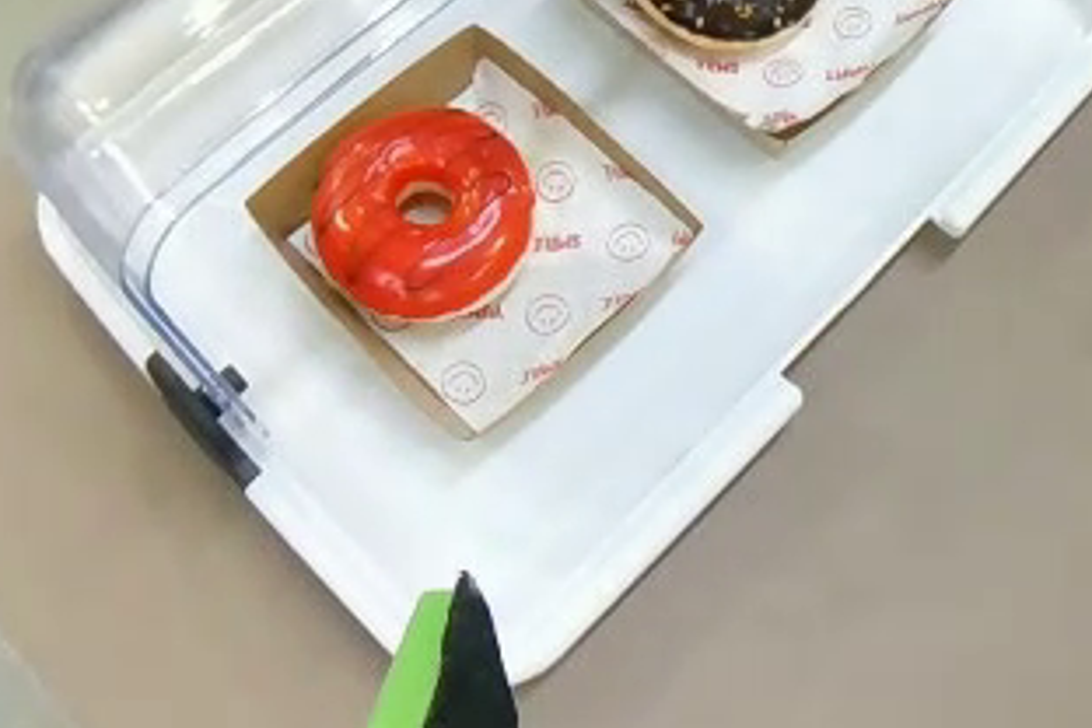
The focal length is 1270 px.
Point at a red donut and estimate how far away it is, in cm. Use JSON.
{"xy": [400, 264], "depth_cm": 48.1}
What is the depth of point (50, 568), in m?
0.453
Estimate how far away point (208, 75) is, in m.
0.356
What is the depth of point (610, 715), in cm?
45.3
